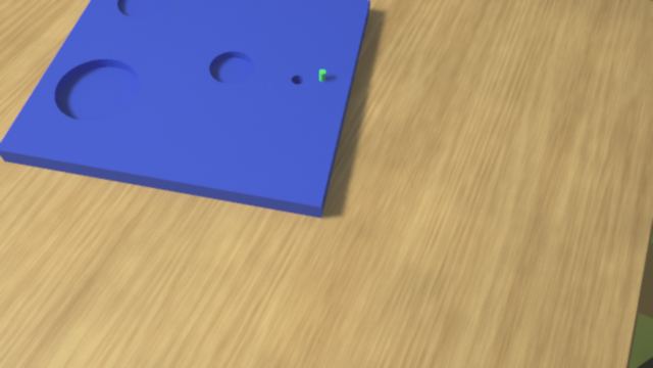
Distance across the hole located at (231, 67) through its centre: 3 cm
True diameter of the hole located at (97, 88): 5 cm
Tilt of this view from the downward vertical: 34 degrees
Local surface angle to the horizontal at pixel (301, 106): 0 degrees
